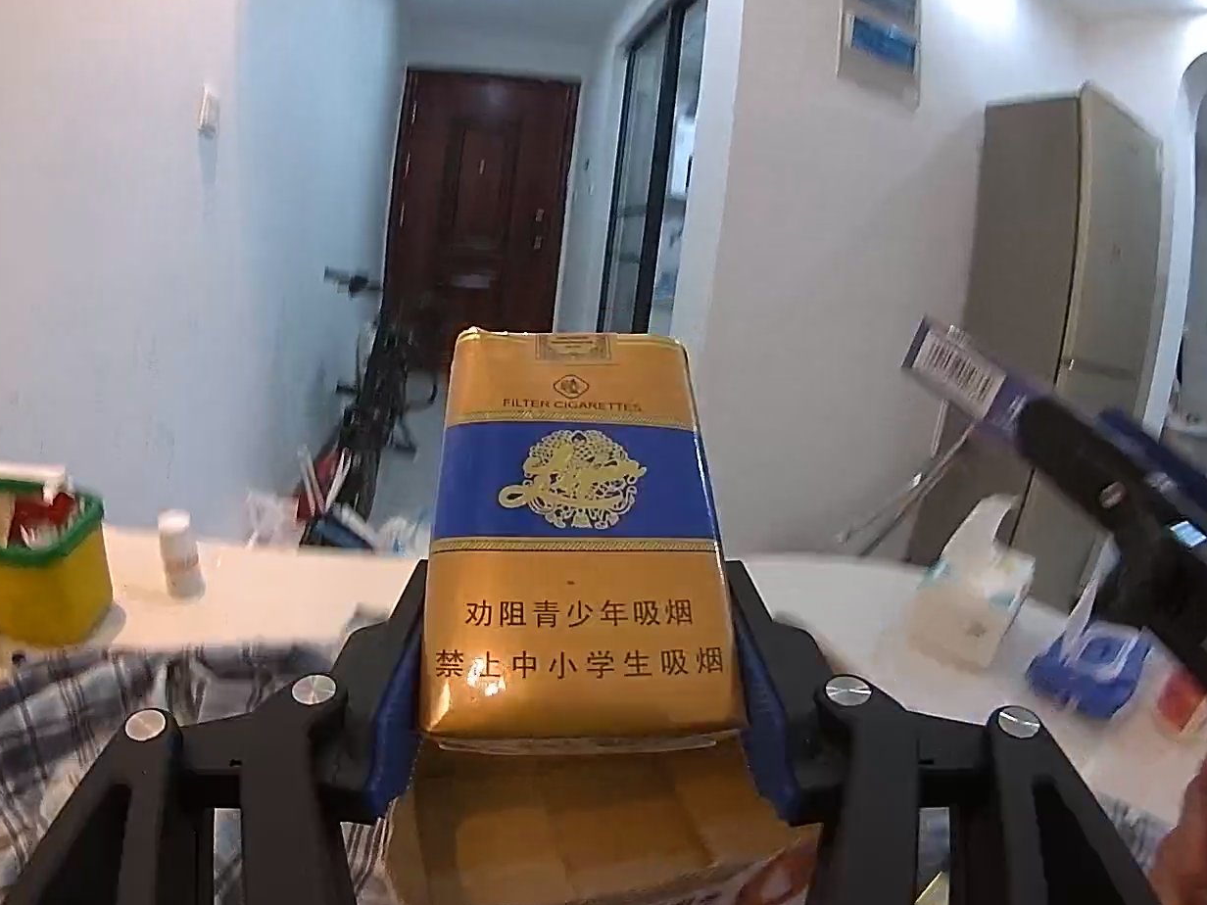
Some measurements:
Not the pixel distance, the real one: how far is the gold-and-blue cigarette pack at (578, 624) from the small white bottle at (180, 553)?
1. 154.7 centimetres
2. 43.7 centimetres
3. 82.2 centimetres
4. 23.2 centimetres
2. 43.7 centimetres
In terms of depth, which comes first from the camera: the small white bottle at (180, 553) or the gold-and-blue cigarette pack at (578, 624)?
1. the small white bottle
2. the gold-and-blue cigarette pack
2. the gold-and-blue cigarette pack
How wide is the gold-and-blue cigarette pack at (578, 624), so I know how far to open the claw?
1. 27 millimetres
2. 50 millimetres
2. 50 millimetres
